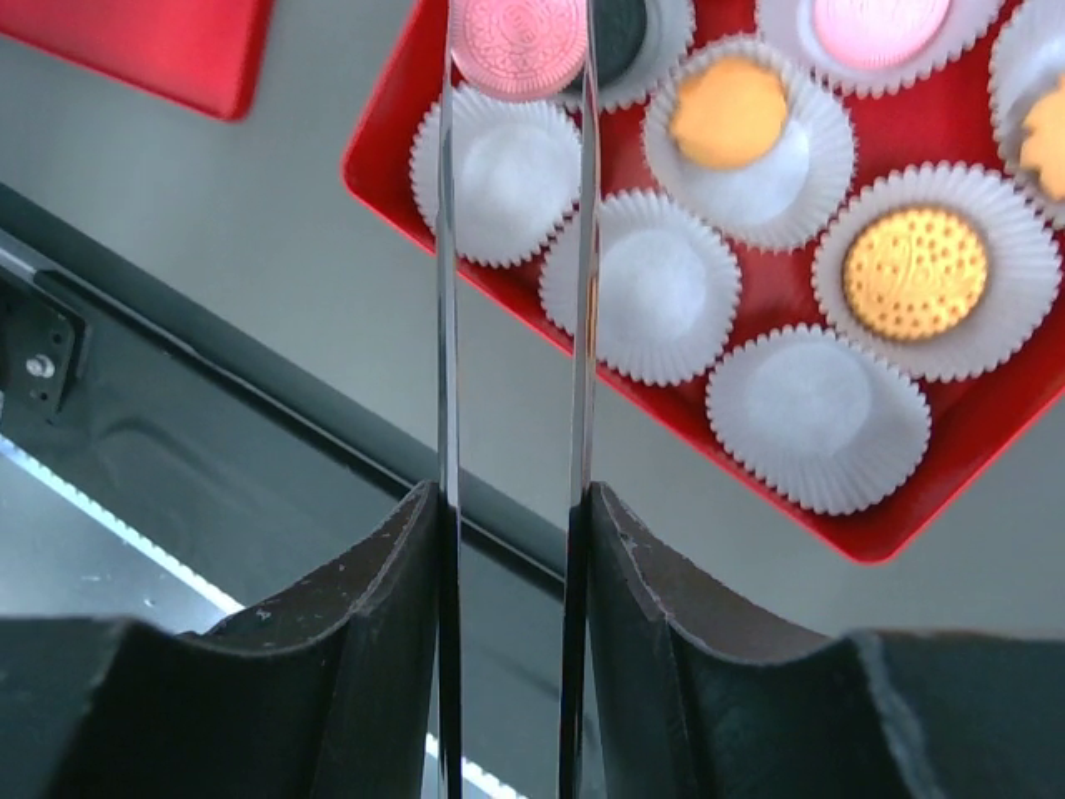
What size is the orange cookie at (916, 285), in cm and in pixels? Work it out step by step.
Physical size ≈ 4.8 cm
Opposite edges: (916, 208), (916, 340)
Size in pixels = 340 − 208 = 132 px
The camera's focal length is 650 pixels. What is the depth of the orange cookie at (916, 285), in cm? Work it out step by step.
Depth = focal length × physical size / size in pixels = 650 × 4.8 / 132 = 23.6 cm
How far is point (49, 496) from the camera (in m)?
0.419
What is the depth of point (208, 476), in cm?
37.6
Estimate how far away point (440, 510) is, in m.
0.122
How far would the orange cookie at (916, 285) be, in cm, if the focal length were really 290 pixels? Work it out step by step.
Depth = focal length × physical size / size in pixels = 290 × 4.8 / 132 = 10.5 cm
